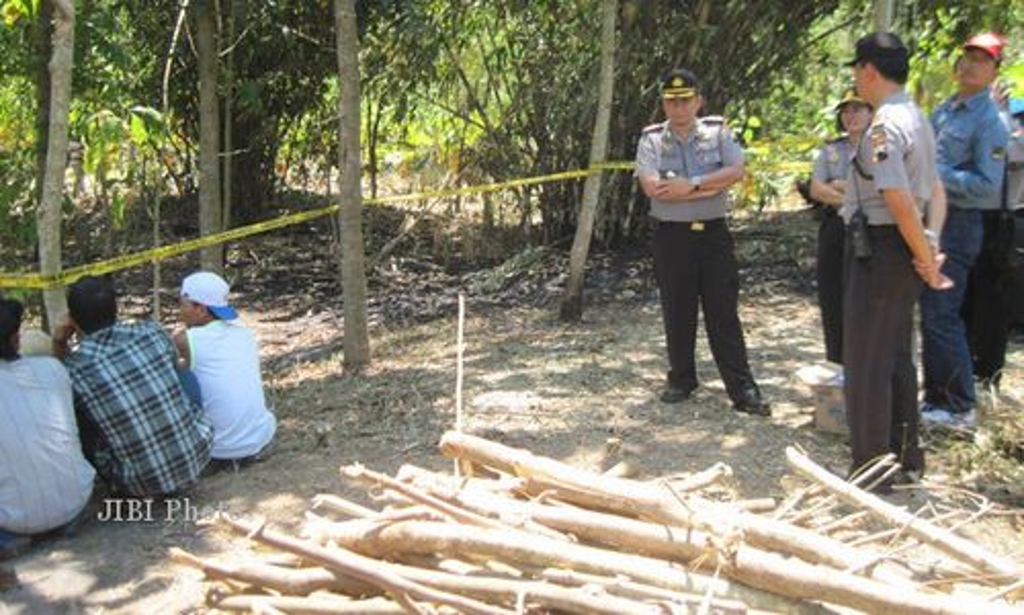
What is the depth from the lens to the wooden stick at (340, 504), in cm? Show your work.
Opposite edges: (312, 498), (376, 514)
Real size parallel to the image plane: about 18.8 cm
Apparent size = sqrt((376 - 312)^2 + (514 - 498)^2) = 66 px
Focal length: about 1060 px
Depth = focal length * real size / apparent size = 1060 * 18.8 / 66 = 301.9 cm
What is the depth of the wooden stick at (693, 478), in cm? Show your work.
Opposite edges: (659, 484), (730, 465)
Real size parallel to the image plane: about 21.6 cm
Apparent size = sqrt((730 - 659)^2 + (484 - 465)^2) = 73 px
Depth = focal length * real size / apparent size = 1060 * 21.6 / 73 = 313.6 cm
